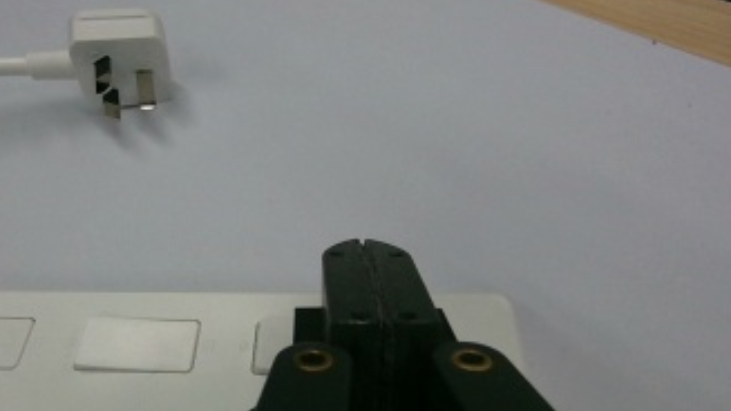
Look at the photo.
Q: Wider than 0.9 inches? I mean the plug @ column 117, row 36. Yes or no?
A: yes
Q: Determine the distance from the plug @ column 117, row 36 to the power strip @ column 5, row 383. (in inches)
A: 5.0
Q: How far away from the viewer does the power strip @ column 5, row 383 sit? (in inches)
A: 4.5
